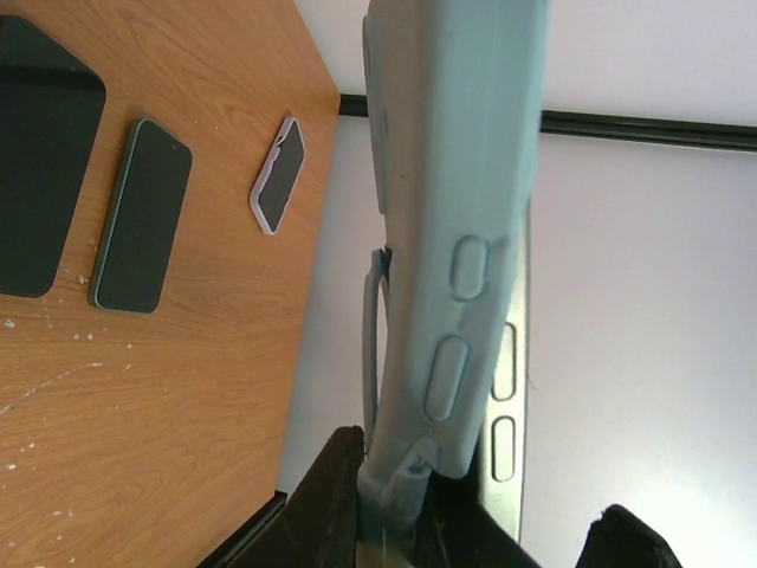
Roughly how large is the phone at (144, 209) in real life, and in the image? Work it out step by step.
Real span ≈ 14.7 cm
Edges: (120, 311), (164, 129)
Apparent span = √((164 − 120)² + (311 − 129)²) = 187 px
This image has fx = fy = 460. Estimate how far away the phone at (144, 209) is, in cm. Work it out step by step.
Depth = focal length × real span ÷ apparent span = 460 × 14.7 ÷ 187 = 36.2 cm
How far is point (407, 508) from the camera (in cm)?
6.0
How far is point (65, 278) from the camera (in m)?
0.306
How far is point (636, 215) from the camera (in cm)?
77.5
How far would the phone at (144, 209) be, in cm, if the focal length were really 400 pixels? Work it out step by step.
Depth = focal length × real span ÷ apparent span = 400 × 14.7 ÷ 187 = 31.4 cm
